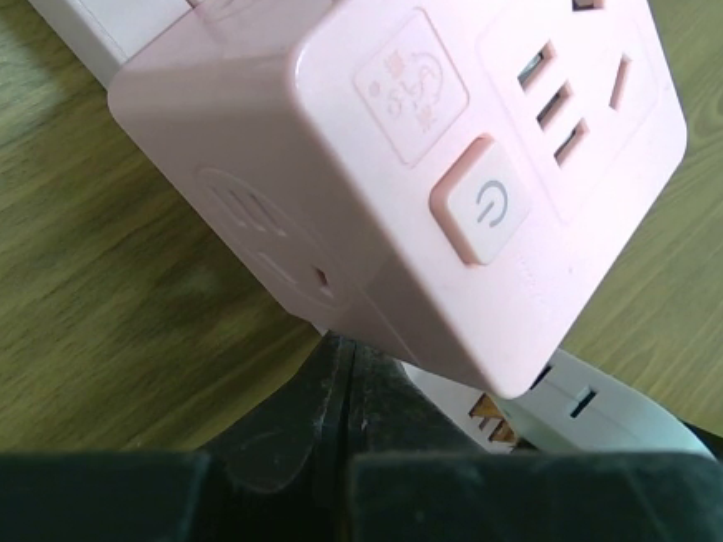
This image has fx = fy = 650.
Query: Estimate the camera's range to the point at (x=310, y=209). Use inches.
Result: Approx. 3.4 in
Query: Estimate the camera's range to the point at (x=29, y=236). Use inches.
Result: Approx. 5.2 in
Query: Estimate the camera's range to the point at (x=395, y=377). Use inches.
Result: Approx. 4.2 in
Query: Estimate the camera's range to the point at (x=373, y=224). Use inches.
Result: Approx. 3.0 in
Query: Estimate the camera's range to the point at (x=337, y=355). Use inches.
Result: Approx. 4.7 in
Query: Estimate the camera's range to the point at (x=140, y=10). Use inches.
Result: Approx. 4.5 in
